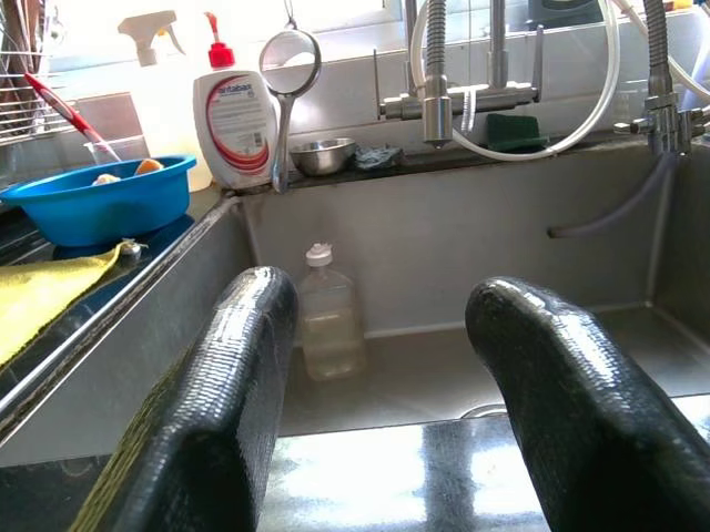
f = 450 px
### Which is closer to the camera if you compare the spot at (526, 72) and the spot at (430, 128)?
The spot at (430, 128).

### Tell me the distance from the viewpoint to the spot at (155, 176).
The depth is 0.398 m.

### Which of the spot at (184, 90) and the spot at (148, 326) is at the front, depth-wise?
the spot at (148, 326)

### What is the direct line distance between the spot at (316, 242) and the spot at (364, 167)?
Best guess: 0.111 m.

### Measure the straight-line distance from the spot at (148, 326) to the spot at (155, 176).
It comes to 0.159 m.

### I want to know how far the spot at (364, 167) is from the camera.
I'd estimate 0.528 m.

